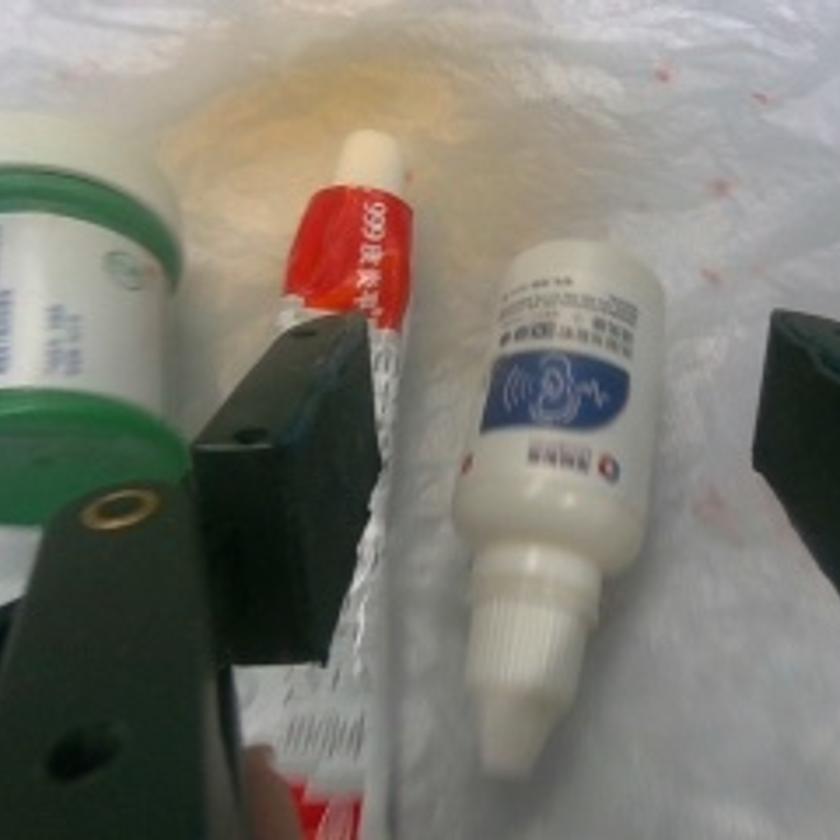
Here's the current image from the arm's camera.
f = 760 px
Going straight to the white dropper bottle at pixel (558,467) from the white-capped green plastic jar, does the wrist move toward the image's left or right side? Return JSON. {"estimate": "right"}
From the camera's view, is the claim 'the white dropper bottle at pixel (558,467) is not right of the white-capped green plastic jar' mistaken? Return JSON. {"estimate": "yes"}
